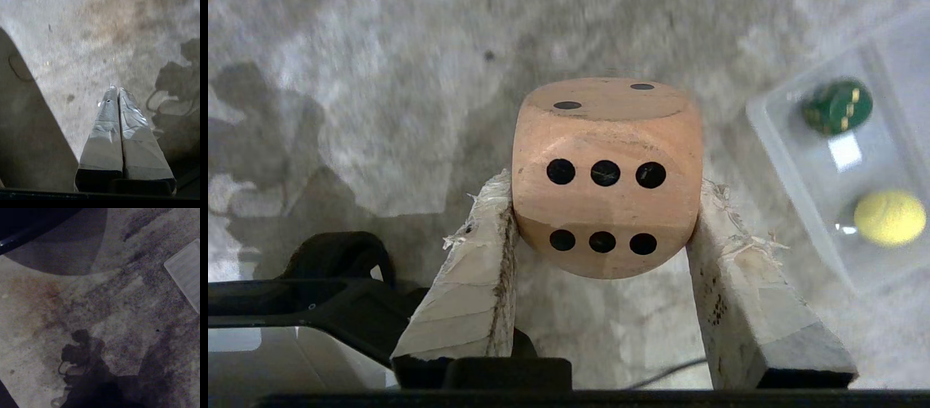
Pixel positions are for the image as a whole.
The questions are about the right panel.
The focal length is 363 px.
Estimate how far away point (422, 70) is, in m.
0.459
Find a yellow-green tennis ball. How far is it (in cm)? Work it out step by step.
Pixel: (888, 218)
Edge pixels: (885, 191), (895, 246)
Size in pixels = sqrt((895 - 885)**2 + (246 - 191)**2) = 56 px
Actual size ~ 6.8 cm
Depth = focal length * actual size / size in pixels = 363 * 6.8 / 56 = 44.1 cm
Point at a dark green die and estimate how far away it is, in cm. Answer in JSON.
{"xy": [836, 106], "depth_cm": 39.2}
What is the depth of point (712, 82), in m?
0.427
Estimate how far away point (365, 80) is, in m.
0.469
